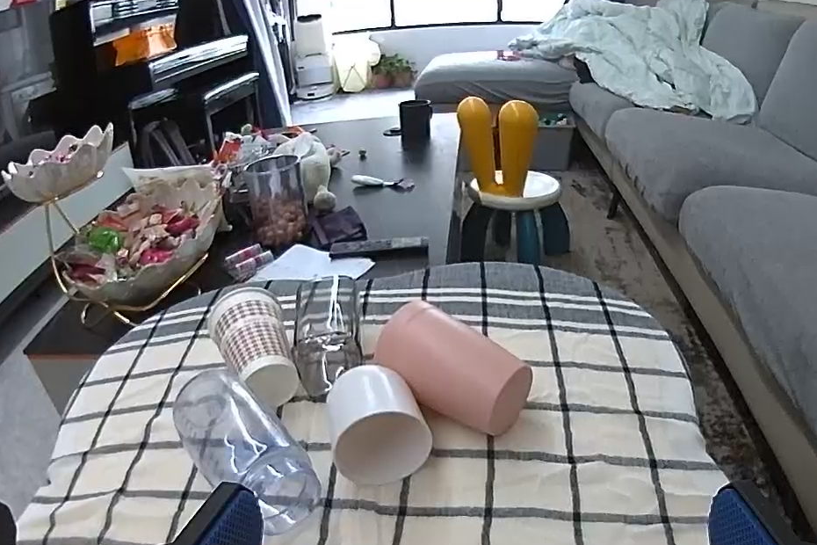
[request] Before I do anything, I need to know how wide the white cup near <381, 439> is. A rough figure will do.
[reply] About 6 cm across.
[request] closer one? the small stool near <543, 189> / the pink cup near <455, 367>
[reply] Closer: the pink cup
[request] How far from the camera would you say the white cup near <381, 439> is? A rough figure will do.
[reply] It's about 35 cm away.
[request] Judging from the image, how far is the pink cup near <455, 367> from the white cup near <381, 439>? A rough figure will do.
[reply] It's about 8 cm.
